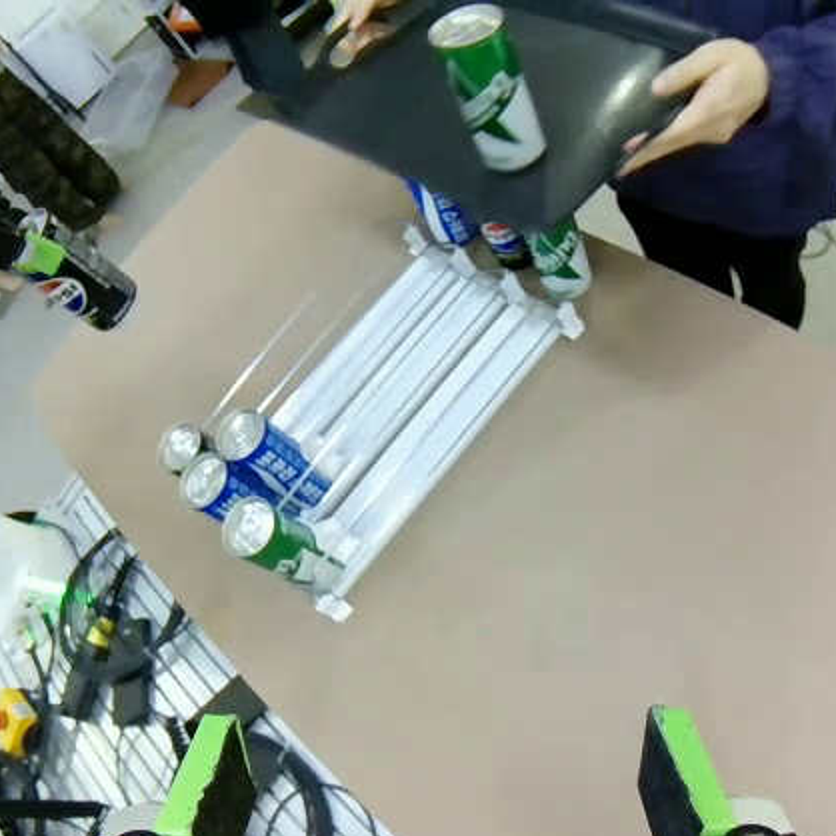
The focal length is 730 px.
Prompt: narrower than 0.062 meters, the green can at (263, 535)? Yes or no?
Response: yes

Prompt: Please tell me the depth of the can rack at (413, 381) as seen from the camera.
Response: around 0.752 meters

